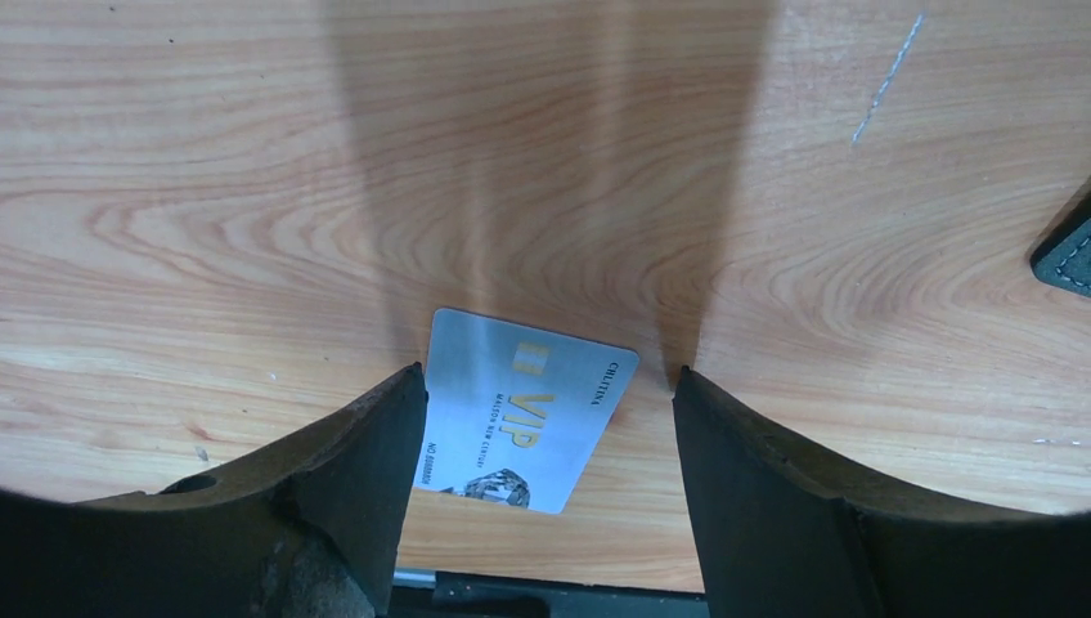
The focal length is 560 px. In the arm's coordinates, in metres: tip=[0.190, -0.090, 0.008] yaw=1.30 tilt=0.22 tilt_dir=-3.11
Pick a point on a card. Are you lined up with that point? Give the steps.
Card: pixel (524, 383)
Going straight down, the gripper lands at: (551, 372)
Gap right in the picture ≈ -0.007 m
Gap up in the picture ≈ -0.005 m
Picture right, in the arm's axes = (cos(yaw), sin(yaw)) = (cos(1.30), sin(1.30)) = (0.267, 0.964)
Picture up, in the arm's axes = (-sin(yaw), cos(yaw)) = (-0.964, 0.267)
Move = gap right × picture right + gap up × picture up = -0.007 × (0.267, 0.964) + (-0.005) × (-0.964, 0.267) = (0.003, -0.008) m
New position = tip + move = (0.190, -0.090) + (0.003, -0.008) = (0.193, -0.098) m
Distance to move = √(0.003² + (-0.008)²) = 0.009 m
Lined up (within 0.02 m)? 0.009 < 0.02, so yes
